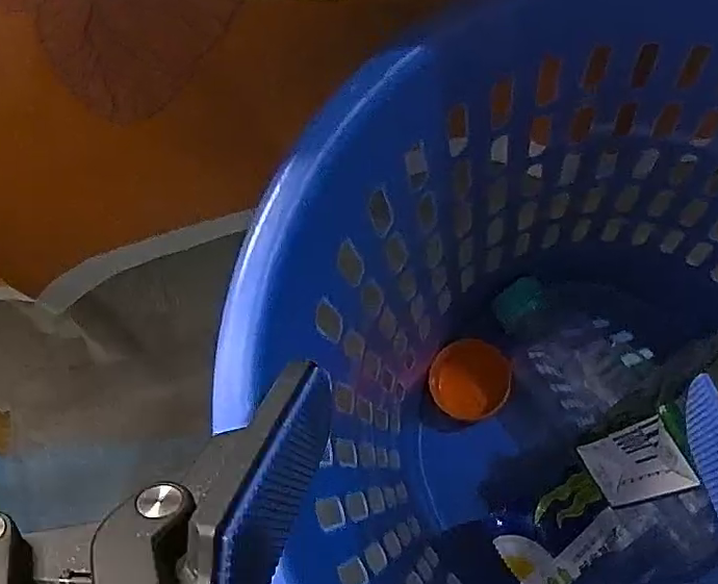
Find the depth of point (400, 349).
A. 643 mm
B. 422 mm
C. 277 mm
Answer: C. 277 mm
Checking: how far is point (100, 51) from my camera right now?
A. 544 mm
B. 71 mm
C. 276 mm
D. 140 mm
Answer: D. 140 mm
Which is nearer to the camera, would you say: point (526, 503) or point (52, 261)?
A. point (52, 261)
B. point (526, 503)
Answer: A. point (52, 261)
Which is nearer in depth, point (117, 466) or point (429, 493)?
A. point (429, 493)
B. point (117, 466)
Answer: A. point (429, 493)
